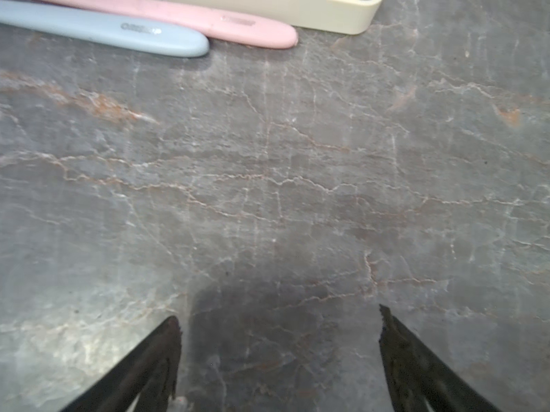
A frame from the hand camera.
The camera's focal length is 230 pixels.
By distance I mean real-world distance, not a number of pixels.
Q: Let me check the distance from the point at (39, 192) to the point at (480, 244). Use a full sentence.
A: The segment joining the point at (39, 192) and the point at (480, 244) has a length of 23.0 cm.
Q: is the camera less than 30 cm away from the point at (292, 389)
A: yes
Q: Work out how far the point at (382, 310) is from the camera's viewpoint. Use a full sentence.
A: The distance between the lens and the point at (382, 310) is 12.0 cm.
